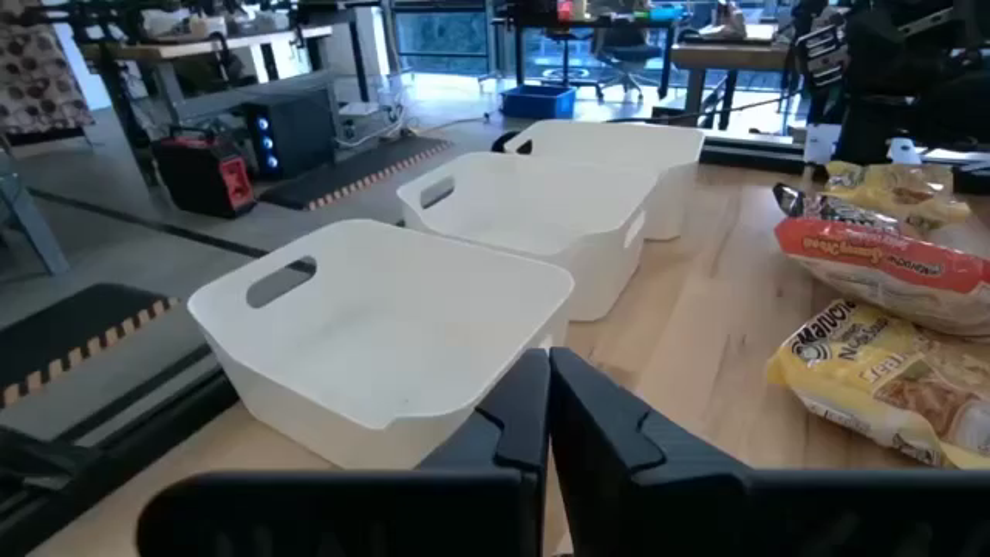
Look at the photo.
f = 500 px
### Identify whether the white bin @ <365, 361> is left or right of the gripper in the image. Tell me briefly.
Left for the white bin @ <365, 361>.

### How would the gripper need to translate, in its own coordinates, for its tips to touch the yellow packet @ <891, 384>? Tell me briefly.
About 19.4 cm right, 8.2 cm down and 12.9 cm forward.

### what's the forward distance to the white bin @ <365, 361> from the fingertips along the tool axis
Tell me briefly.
Estimated 21.2 cm.

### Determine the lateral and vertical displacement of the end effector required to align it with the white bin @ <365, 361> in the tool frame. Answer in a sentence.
The sideways and vertical offset from the gripper's axis to the white bin @ <365, 361> is 10.4 cm left and 11.4 cm down.

